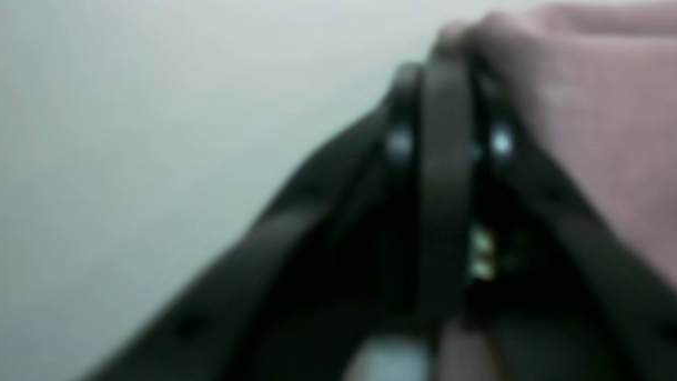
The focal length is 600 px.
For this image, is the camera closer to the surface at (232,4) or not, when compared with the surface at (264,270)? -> No
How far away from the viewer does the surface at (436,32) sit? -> 14.4 centimeters
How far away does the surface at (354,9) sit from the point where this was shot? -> 14.3 centimeters
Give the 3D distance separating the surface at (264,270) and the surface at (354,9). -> 8.8 centimeters
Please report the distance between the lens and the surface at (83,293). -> 14.7 centimeters
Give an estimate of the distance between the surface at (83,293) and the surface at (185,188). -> 3.2 centimeters
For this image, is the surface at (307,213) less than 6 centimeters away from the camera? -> No
